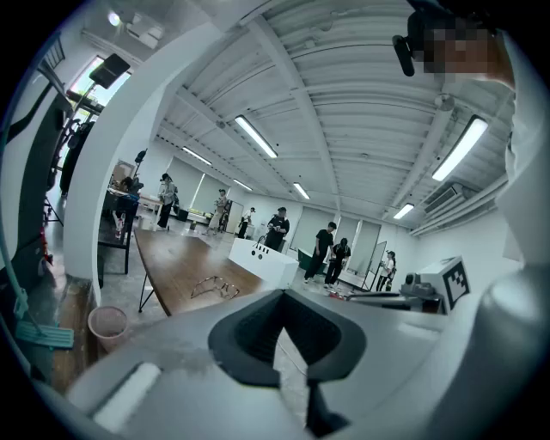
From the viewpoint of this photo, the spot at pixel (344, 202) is 4.3m away.
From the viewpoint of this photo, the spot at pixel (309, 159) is 2.9m away.
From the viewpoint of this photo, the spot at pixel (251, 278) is 0.8m away.
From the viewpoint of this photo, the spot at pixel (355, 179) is 2.9m away.
